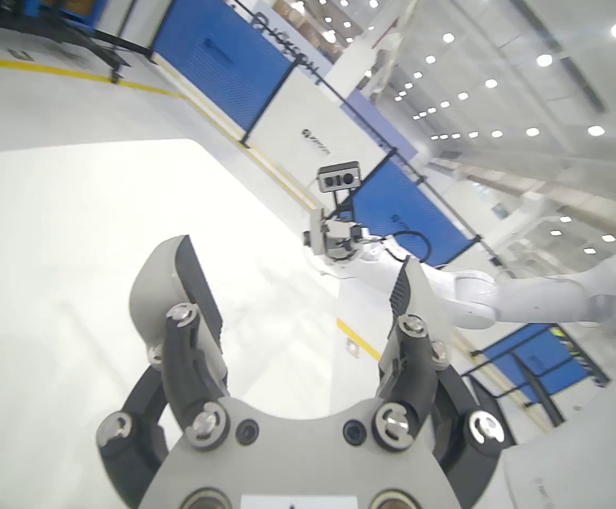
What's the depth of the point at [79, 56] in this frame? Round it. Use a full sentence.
The estimated depth of the point at [79, 56] from the camera is 1.8 m.
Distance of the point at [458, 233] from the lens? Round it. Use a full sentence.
The point at [458, 233] appears at a camera distance of 2.7 m.
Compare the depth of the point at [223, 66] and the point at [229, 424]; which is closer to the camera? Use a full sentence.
Between the point at [229, 424] and the point at [223, 66], the nearer to the camera turns out to be the point at [229, 424].
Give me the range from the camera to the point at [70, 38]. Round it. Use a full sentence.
The camera depth at the point at [70, 38] is 1.7 m.
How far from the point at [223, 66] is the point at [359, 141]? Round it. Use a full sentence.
A straight line from the point at [359, 141] to the point at [223, 66] would be 1.6 m long.
